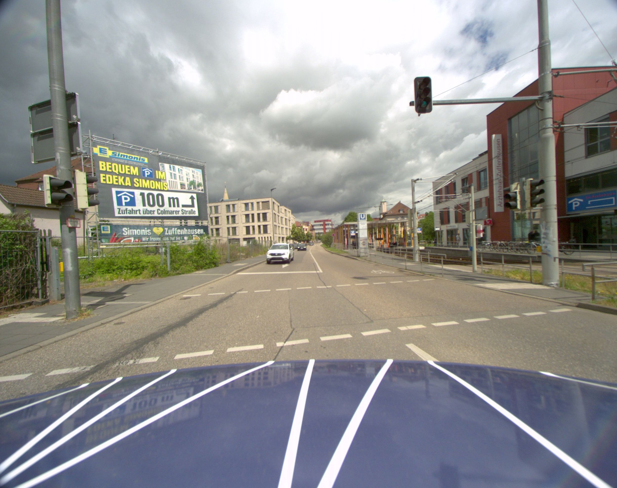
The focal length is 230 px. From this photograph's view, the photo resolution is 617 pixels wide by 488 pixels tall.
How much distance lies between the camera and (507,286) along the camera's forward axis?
767 cm

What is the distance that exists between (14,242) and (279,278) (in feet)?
26.1

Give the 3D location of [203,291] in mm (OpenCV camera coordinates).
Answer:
(-3840, 1726, 8463)

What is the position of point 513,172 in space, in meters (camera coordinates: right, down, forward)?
(22.76, -7.96, 25.24)

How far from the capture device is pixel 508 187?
25.5 metres

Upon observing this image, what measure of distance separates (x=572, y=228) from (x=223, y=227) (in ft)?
226

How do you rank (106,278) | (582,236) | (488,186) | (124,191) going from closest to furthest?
(106,278) < (124,191) < (582,236) < (488,186)

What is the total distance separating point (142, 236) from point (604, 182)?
33867 mm

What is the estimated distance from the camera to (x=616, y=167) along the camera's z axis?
669 inches

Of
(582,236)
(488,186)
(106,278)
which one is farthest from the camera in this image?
(488,186)

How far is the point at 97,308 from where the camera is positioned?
636 centimetres

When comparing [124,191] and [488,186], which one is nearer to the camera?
[124,191]

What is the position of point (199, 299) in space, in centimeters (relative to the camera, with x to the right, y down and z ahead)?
(-336, 171, 716)

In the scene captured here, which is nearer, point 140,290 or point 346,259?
point 140,290

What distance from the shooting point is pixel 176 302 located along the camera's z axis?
22.7ft

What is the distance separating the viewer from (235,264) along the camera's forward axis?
1766cm

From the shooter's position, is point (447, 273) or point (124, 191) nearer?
point (447, 273)

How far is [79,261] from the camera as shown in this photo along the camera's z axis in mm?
12295

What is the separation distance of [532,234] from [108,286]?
3345 cm

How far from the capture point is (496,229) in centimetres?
2754

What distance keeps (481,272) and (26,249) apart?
1673 cm

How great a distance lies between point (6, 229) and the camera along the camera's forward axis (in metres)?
5.80

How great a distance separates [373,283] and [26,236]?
10440mm
